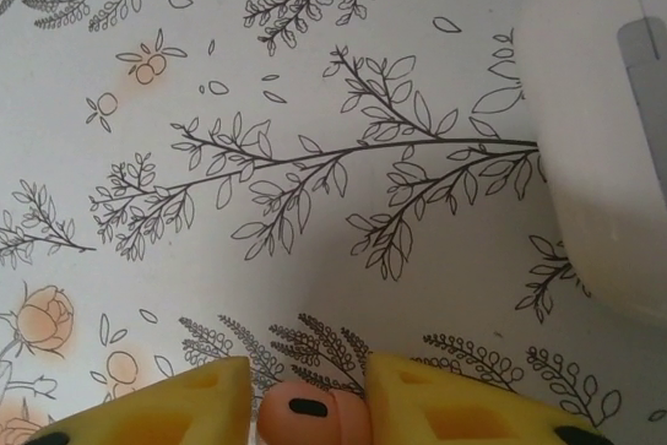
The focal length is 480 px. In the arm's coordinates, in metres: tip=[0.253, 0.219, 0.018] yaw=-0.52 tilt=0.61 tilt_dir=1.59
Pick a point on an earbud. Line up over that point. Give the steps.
Earbud: at (312, 428)
Going straight down, the gripper lands at: (308, 376)
Gap right in the picture ≈ 0.003 m
Gap up in the picture ≈ -0.007 m
Picture right, in the arm's axes = (cos(yaw), sin(yaw)) = (cos(-0.52), sin(-0.52)) = (0.868, -0.497)
Picture up, in the arm's axes = (-sin(yaw), cos(yaw)) = (0.497, 0.868)
Move = gap right × picture right + gap up × picture up = 0.003 × (0.868, -0.497) + (-0.007) × (0.497, 0.868) = (-0.001, -0.008) m
Target = tip + move = (0.253, 0.219) + (-0.001, -0.008) = (0.252, 0.211) m
Distance to move = √((-0.001)² + (-0.008)²) = 0.008 m
Lined up already (within 0.02 m)? 0.008 < 0.02, so yes
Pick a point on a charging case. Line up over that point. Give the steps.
Charging case: at (602, 34)
Going straight down, the gripper lands at: (308, 376)
Gap right in the picture ≈ 0.049 m
Gap up in the picture ≈ 0.055 m
Picture right, in the arm's axes = (cos(yaw), sin(yaw)) = (cos(-0.52), sin(-0.52)) = (0.868, -0.497)
Picture up, in the arm's axes = (-sin(yaw), cos(yaw)) = (0.497, 0.868)
Move = gap right × picture right + gap up × picture up = 0.049 × (0.868, -0.497) + 0.055 × (0.497, 0.868) = (0.070, 0.023) m
Target = tip + move = (0.253, 0.219) + (0.070, 0.023) = (0.323, 0.242) m
Distance to move = √(0.070² + 0.023²) = 0.074 m
Lined up already (within 0.02 m)? 0.074 ≥ 0.02, so no
